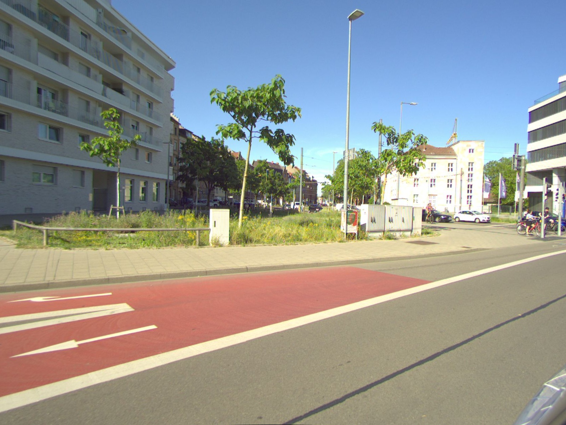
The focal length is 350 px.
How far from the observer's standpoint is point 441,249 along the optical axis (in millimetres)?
12108

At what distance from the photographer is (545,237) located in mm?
20002

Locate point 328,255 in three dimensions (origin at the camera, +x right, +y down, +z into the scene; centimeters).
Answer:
(129, 116, 1000)

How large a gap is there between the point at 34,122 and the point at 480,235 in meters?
29.2

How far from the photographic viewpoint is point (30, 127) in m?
23.9

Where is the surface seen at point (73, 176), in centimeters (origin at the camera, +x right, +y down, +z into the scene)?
(-1759, -292, 2893)

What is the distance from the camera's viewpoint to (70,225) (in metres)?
11.4

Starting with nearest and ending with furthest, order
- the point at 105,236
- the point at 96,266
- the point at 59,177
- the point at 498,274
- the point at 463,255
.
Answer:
the point at 96,266
the point at 498,274
the point at 463,255
the point at 105,236
the point at 59,177

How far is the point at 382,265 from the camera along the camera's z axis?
30.0 feet

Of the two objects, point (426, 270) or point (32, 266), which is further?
point (426, 270)

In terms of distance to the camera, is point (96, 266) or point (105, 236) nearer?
point (96, 266)

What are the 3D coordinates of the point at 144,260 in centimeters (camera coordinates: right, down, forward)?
(-326, 109, 817)

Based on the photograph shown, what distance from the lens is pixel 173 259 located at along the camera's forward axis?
8514 millimetres

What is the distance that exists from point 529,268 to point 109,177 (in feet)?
114

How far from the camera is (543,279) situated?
7693mm

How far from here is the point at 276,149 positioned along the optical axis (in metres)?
13.8

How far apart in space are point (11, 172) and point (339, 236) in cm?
2277

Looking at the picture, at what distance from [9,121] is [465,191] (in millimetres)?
80265

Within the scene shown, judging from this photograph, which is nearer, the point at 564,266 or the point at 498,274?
the point at 498,274

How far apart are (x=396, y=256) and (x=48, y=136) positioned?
1049 inches

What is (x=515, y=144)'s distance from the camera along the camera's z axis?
95.4 ft

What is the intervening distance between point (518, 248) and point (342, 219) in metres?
6.82

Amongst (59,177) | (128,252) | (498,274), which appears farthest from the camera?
(59,177)
